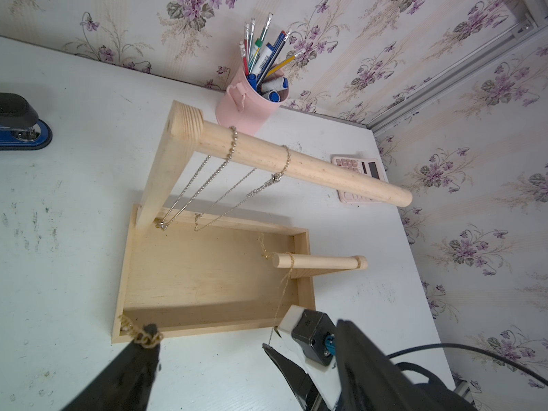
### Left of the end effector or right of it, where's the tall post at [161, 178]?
Left, judging by the image.

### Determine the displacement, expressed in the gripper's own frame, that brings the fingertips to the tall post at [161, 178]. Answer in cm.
Shift 6 cm left, 3 cm up and 9 cm forward.

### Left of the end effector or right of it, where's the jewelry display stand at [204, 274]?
Left, judging by the image.

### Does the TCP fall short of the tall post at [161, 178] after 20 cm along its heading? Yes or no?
no

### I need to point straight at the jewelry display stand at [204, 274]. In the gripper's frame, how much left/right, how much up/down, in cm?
Shift 7 cm left and 16 cm down.

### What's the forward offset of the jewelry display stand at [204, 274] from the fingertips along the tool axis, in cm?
Looks like 20 cm.

